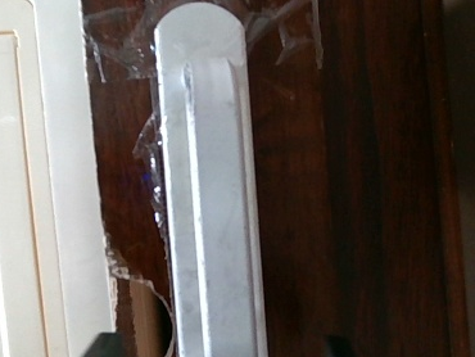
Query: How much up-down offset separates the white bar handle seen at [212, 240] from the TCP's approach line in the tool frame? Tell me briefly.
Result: Roughly 3.4 cm up.
